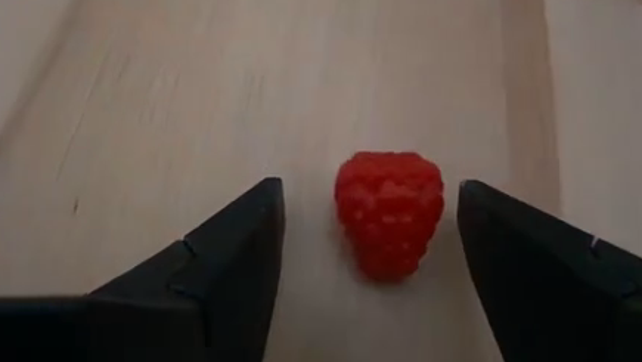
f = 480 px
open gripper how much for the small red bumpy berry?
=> 2.2 cm
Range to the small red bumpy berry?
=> 10.0 cm
